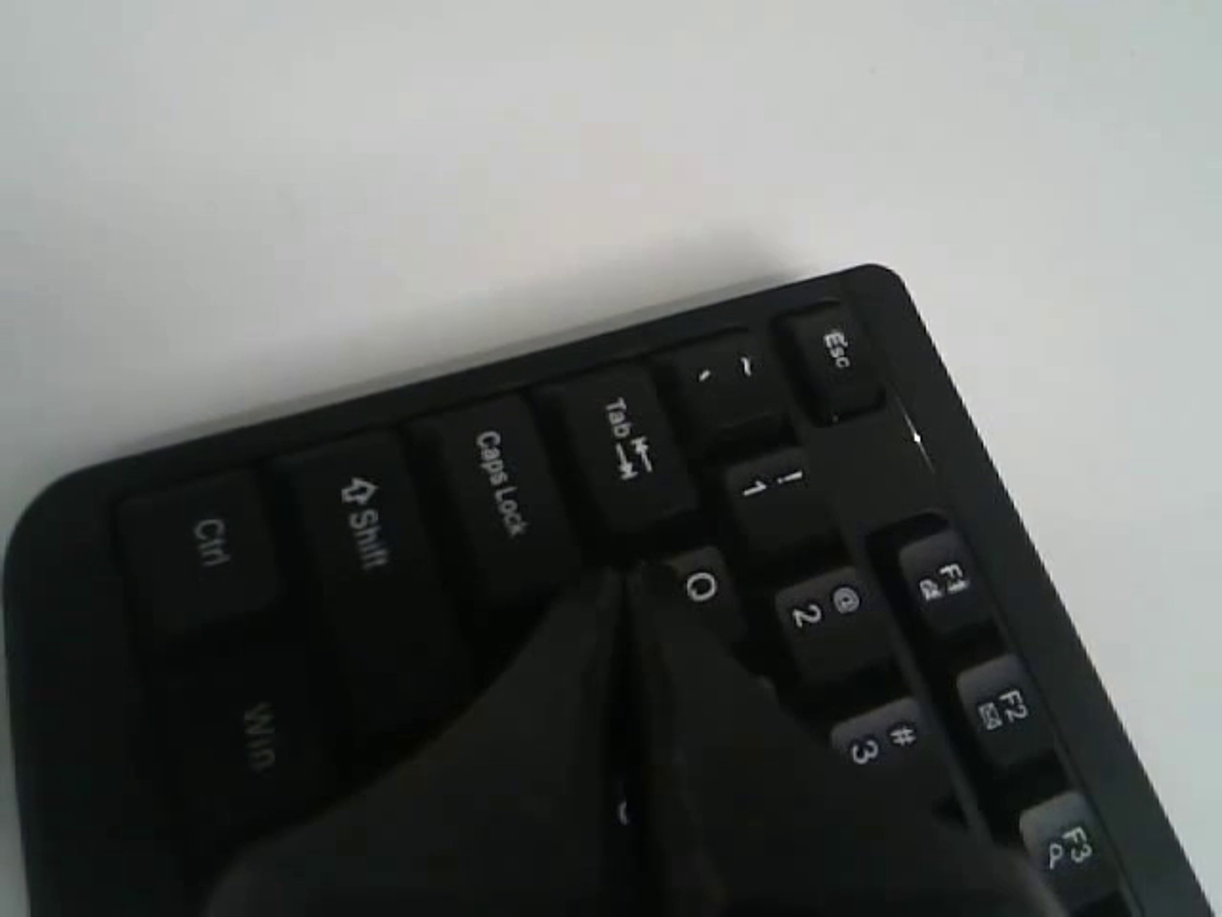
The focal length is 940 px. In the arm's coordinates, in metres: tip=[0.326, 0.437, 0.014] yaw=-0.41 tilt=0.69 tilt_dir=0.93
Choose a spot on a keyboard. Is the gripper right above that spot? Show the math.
Keyboard: pixel (252, 612)
Spot straight below the gripper: (587, 689)
Offset right in the image: about -0.046 m
Offset up in the image: about 0.008 m
Image right, in the arm's axes = (cos(yaw), sin(yaw)) = (cos(-0.41), sin(-0.41)) = (0.917, -0.399)
Image up, in the arm's axes = (-sin(yaw), cos(yaw)) = (0.399, 0.917)
Move = offset right * image right + offset up * image up = -0.046 * (0.917, -0.399) + 0.008 * (0.399, 0.917) = (-0.039, 0.026) m
Target = tip + move = (0.326, 0.437) + (-0.039, 0.026) = (0.287, 0.463) m
Distance to move = sqrt((-0.039)^2 + 0.026^2) = 0.047 m
Lined up (within 0.02 m)? 0.047 >= 0.02, so no
